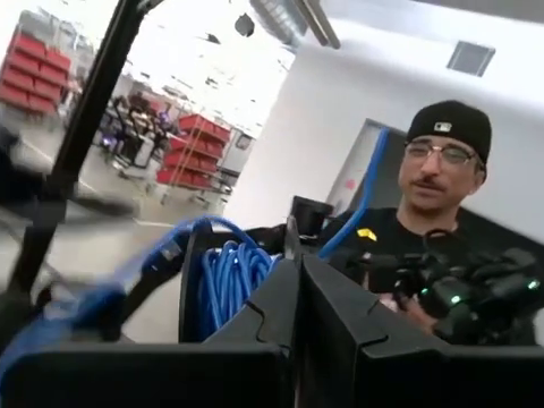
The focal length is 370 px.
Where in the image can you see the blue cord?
[251,272]

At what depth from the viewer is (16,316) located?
0.124 metres

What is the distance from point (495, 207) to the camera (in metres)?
3.006

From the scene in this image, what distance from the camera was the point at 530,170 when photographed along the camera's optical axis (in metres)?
2.915

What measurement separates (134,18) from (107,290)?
1.743 ft

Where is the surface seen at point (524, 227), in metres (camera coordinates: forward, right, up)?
(2.925, 1.989, -0.183)

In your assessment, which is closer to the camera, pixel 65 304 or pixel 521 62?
pixel 65 304

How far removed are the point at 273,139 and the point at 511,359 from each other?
12.602 feet

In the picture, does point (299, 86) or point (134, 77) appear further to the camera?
point (134, 77)

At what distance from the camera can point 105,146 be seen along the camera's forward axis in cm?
484.1

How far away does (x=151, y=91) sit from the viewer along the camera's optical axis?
4657 millimetres

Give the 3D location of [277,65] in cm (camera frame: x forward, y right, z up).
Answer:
(422.1, 5.5, 159.4)

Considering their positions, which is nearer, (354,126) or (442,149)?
(442,149)

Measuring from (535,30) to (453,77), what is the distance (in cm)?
64.0

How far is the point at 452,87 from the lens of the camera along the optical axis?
317.7 centimetres

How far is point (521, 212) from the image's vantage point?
9.623 ft

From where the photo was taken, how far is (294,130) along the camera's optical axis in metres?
3.749

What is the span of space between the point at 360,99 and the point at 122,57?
10.527ft
